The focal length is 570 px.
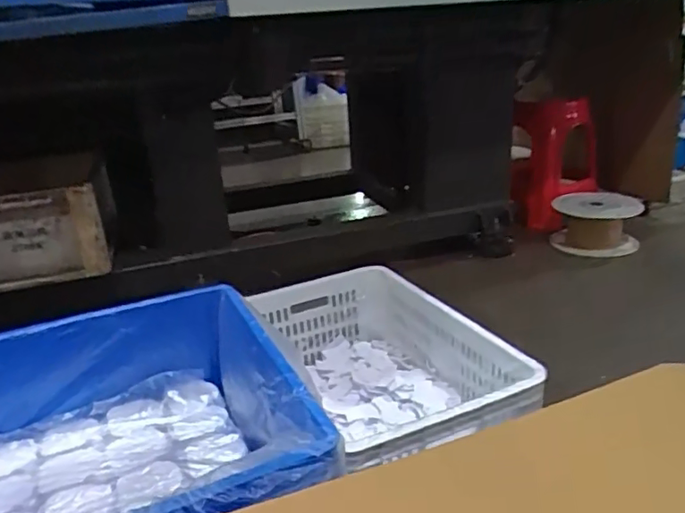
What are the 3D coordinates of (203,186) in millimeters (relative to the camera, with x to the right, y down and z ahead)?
(-562, -284, 2310)

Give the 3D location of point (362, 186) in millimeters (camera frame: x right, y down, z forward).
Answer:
(87, -302, 2461)

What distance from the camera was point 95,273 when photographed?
1693mm

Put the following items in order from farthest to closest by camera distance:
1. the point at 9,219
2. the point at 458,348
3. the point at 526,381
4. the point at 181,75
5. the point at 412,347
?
the point at 9,219, the point at 181,75, the point at 412,347, the point at 458,348, the point at 526,381

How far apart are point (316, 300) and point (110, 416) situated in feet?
1.508

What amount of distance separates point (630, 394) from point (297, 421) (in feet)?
1.260

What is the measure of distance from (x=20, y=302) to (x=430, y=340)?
1.242 metres

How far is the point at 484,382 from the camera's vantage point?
0.953 m

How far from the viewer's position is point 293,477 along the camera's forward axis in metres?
0.607

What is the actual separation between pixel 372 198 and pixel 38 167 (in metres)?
1.278

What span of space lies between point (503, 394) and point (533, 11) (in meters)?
0.834

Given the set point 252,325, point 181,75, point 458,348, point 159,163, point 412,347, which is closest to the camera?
point 252,325

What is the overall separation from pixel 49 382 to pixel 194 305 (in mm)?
288

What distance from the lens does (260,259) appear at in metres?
1.879

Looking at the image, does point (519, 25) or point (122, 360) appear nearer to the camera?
point (122, 360)

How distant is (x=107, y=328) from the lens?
1.035 m

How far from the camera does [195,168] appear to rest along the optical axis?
7.494 ft

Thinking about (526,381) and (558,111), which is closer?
(526,381)

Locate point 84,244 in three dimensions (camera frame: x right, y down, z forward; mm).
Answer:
(-748, -35, 1656)

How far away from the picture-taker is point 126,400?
41.80 inches

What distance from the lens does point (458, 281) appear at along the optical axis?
70.01 inches

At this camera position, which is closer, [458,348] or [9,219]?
[458,348]

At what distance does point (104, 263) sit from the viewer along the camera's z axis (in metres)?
1.720
